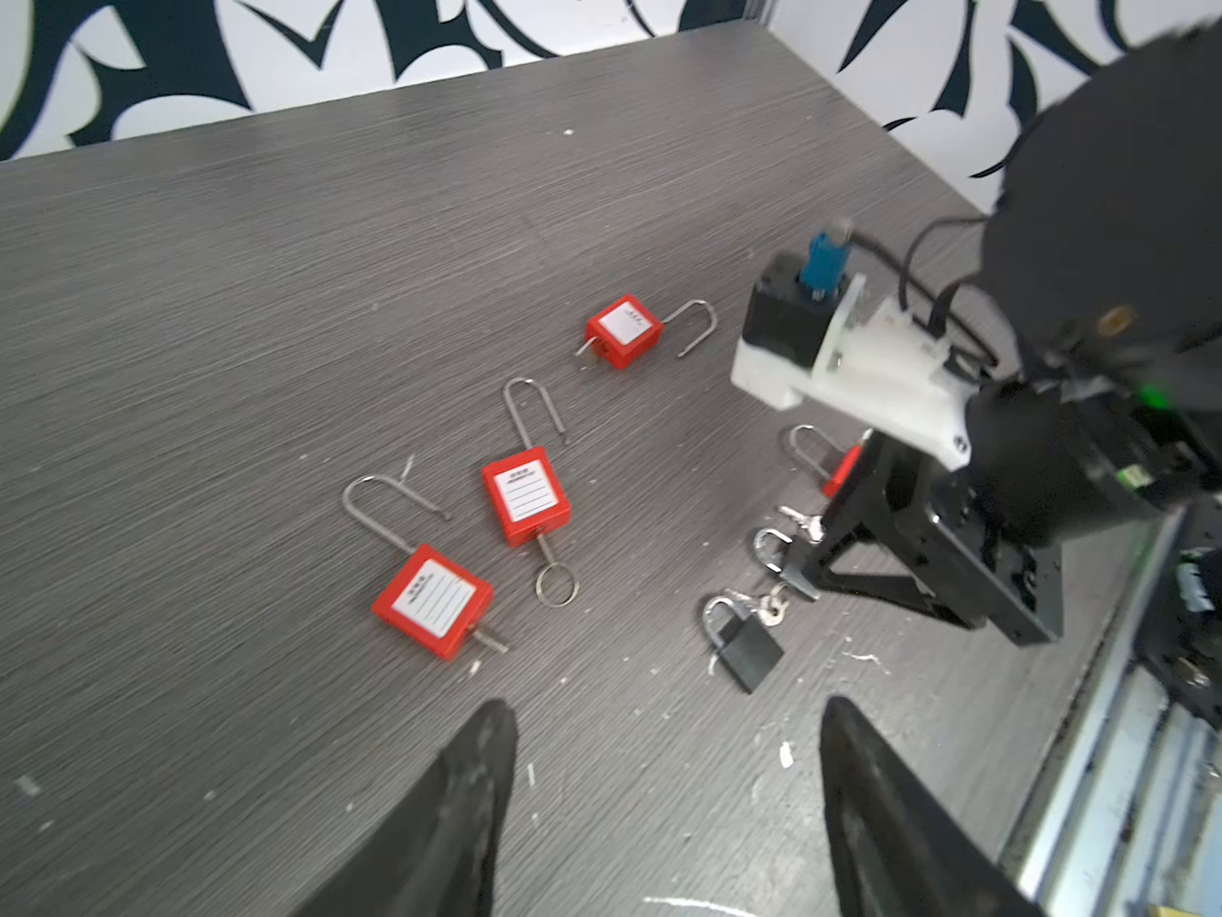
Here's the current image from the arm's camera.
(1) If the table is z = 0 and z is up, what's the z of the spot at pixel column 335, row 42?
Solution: 2.7 cm.
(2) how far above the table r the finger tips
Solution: 20.6 cm.
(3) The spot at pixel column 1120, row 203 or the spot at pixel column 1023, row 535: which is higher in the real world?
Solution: The spot at pixel column 1120, row 203.
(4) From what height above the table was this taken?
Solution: 31.0 cm.
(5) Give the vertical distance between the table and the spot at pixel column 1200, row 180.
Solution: 27.7 cm.
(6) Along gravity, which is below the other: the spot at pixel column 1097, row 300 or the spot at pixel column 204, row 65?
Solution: The spot at pixel column 204, row 65.
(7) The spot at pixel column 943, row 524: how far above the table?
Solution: 16.7 cm.
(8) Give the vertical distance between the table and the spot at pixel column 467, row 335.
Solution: 0.0 cm.
